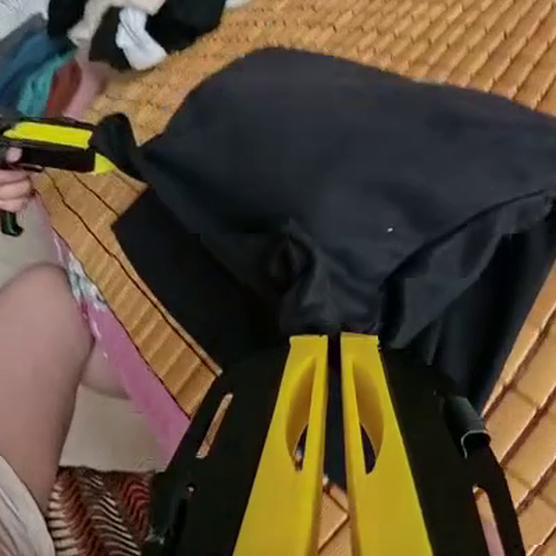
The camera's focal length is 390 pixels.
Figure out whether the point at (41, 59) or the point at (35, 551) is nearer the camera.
the point at (35, 551)
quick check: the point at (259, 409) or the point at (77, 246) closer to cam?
the point at (259, 409)
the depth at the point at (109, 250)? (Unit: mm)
429 millimeters
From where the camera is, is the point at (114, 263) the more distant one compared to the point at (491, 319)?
yes
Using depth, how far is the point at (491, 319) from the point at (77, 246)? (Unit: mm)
477 millimeters
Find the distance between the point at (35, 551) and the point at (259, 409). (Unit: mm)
414 millimeters
